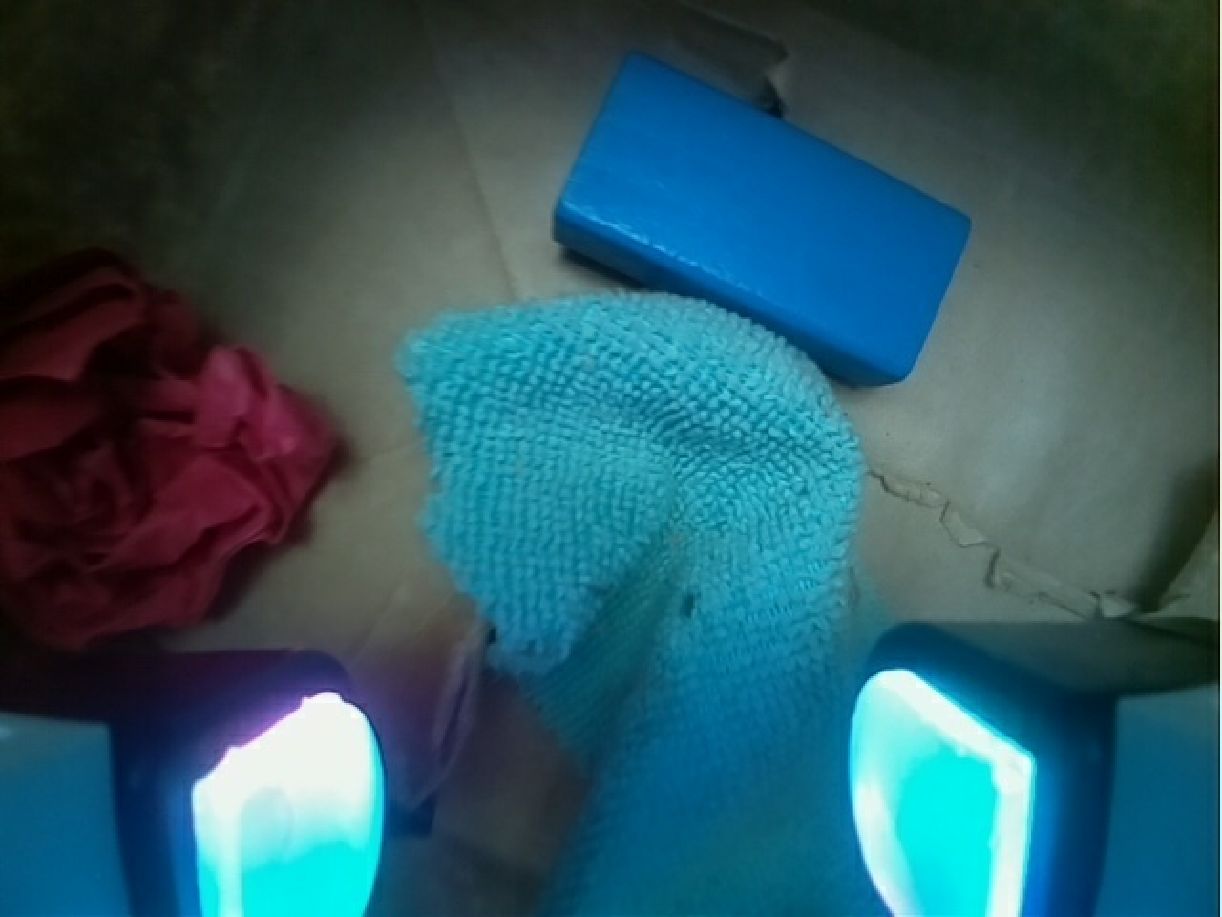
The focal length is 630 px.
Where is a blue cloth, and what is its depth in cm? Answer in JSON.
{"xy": [648, 518], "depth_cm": 10.0}
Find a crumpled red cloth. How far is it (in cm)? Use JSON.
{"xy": [144, 461], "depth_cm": 9.4}
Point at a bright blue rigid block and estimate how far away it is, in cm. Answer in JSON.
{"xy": [764, 213], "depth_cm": 9.7}
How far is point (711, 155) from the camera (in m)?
0.097
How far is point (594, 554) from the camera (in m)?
0.091
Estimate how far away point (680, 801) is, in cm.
9.0
